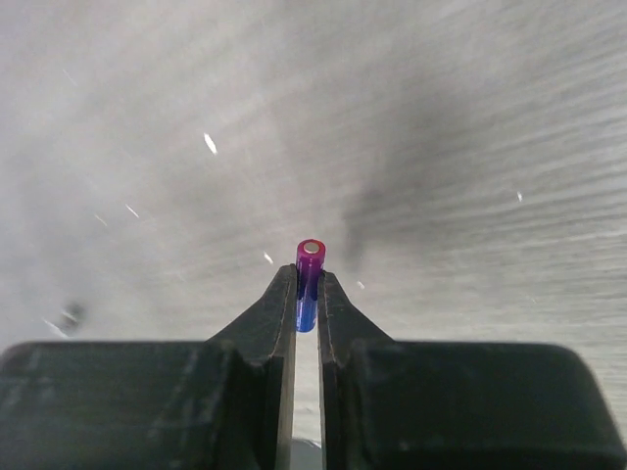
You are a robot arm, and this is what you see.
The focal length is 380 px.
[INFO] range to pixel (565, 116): 4.6 in
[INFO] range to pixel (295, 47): 5.7 in
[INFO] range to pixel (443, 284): 6.2 in
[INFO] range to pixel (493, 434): 1.2 in
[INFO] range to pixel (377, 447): 1.3 in
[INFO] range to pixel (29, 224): 11.3 in
